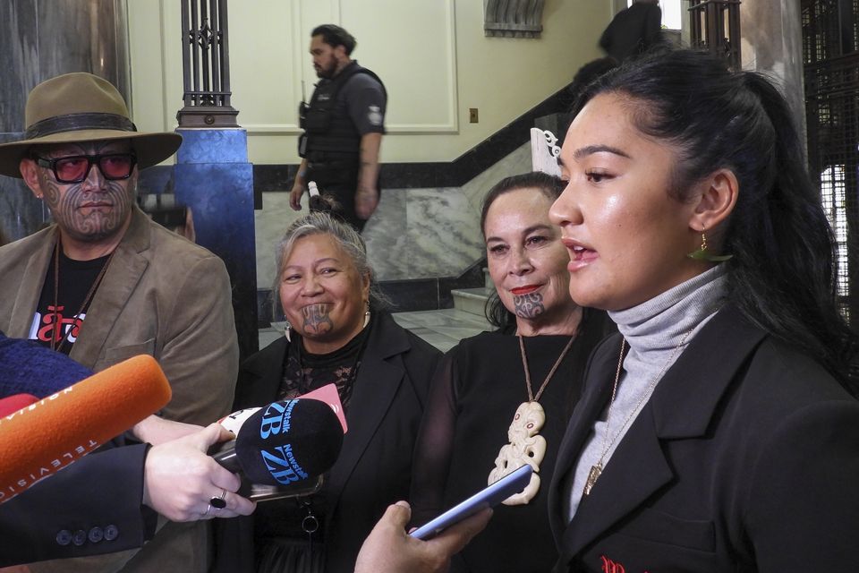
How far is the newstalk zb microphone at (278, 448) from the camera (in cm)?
120.1
